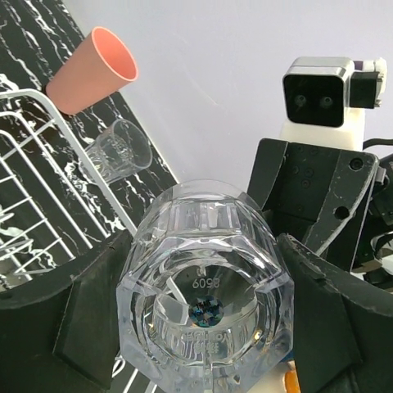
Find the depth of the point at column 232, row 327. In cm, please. 11.9 centimetres
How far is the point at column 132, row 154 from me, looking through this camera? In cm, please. 50.3 centimetres
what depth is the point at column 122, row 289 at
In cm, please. 11.0 centimetres
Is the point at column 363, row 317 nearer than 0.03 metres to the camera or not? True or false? false
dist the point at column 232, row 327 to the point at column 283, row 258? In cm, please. 3.3 centimetres
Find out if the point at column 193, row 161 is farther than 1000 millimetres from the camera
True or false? false
